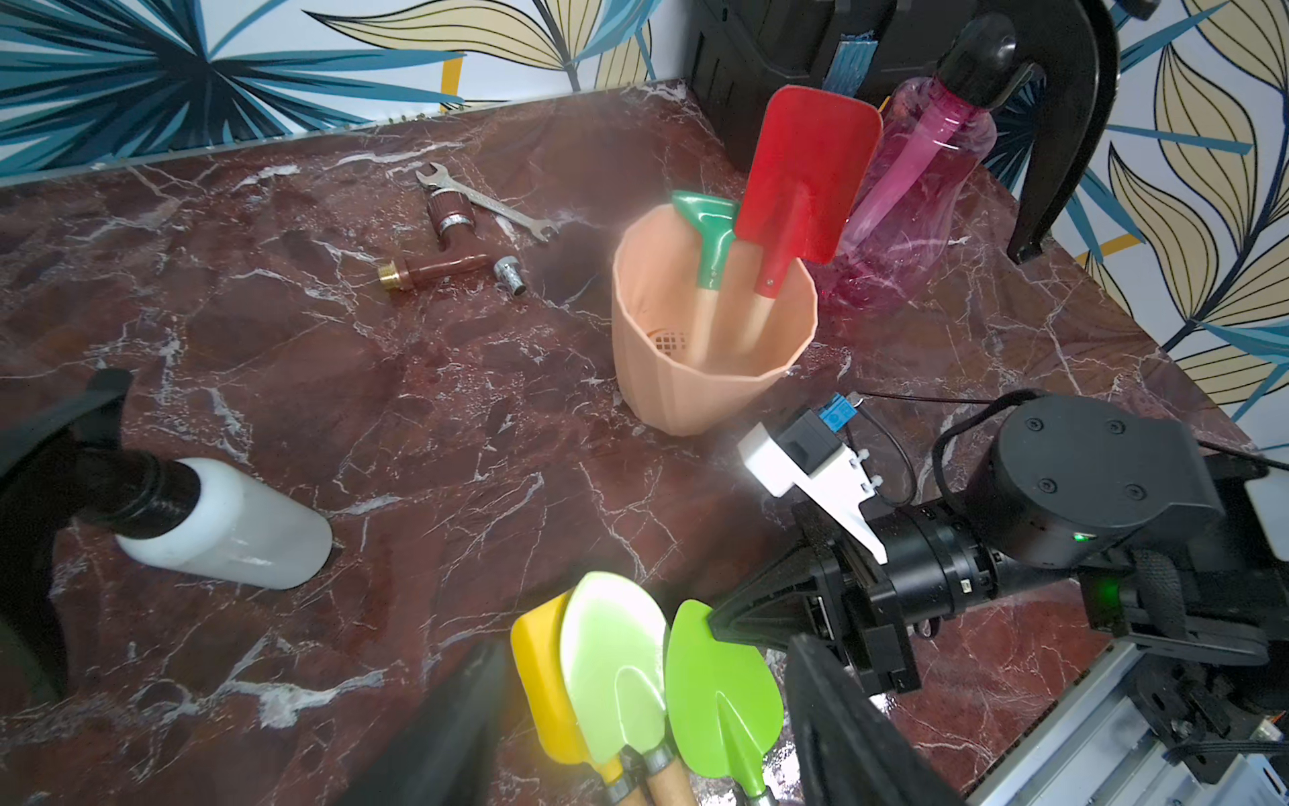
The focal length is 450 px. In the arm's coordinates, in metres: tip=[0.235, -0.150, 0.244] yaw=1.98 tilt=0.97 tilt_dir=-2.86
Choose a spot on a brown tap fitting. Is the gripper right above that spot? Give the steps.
Brown tap fitting: pixel (463, 250)
Where the gripper would land: (577, 658)
Offset right in the picture ≈ -0.119 m
Offset up in the picture ≈ 0.294 m
Picture right, in the arm's axes = (cos(yaw), sin(yaw)) = (cos(1.98), sin(1.98)) = (-0.398, 0.917)
Picture up, in the arm's axes = (-sin(yaw), cos(yaw)) = (-0.917, -0.398)
Move = offset right * picture right + offset up * picture up = -0.119 * (-0.398, 0.917) + 0.294 * (-0.917, -0.398) = (-0.222, -0.226) m
New position = tip + move = (0.235, -0.150) + (-0.222, -0.226) = (0.013, -0.376) m
Length of the move = sqrt((-0.222)^2 + (-0.226)^2) = 0.317 m
Lined up (within 0.02 m)? 0.317 >= 0.02, so no
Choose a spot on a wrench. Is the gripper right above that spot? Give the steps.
Wrench: pixel (534, 228)
Where the gripper would land: (577, 658)
Offset right in the picture ≈ -0.065 m
Offset up in the picture ≈ 0.346 m
Picture right, in the arm's axes = (cos(yaw), sin(yaw)) = (cos(1.98), sin(1.98)) = (-0.398, 0.917)
Picture up, in the arm's axes = (-sin(yaw), cos(yaw)) = (-0.917, -0.398)
Move = offset right * picture right + offset up * picture up = -0.065 * (-0.398, 0.917) + 0.346 * (-0.917, -0.398) = (-0.291, -0.197) m
New position = tip + move = (0.235, -0.150) + (-0.291, -0.197) = (-0.056, -0.347) m
Length of the move = sqrt((-0.291)^2 + (-0.197)^2) = 0.351 m
Lined up (within 0.02 m)? 0.351 >= 0.02, so no
